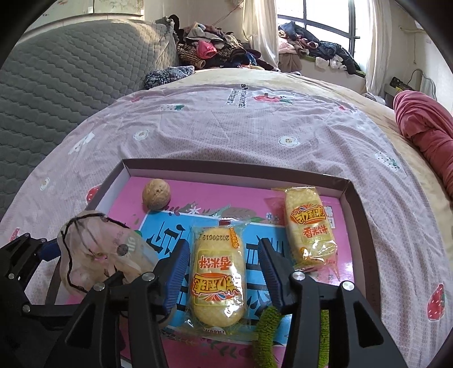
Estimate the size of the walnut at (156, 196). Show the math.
Real span ~ 3.6 cm
Edges: (155, 178), (157, 211)
Apparent span = sqrt((157 - 155)**2 + (211 - 178)**2) = 33 px
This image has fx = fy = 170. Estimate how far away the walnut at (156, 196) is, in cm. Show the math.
Distance = focal length * real span / apparent span = 170 * 3.6 / 33 = 18.5 cm
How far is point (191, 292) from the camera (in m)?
0.11
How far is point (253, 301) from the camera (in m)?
0.12
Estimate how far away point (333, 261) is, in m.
0.11
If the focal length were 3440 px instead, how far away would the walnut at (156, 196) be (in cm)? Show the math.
Distance = focal length * real span / apparent span = 3440 * 3.6 / 33 = 375.3 cm
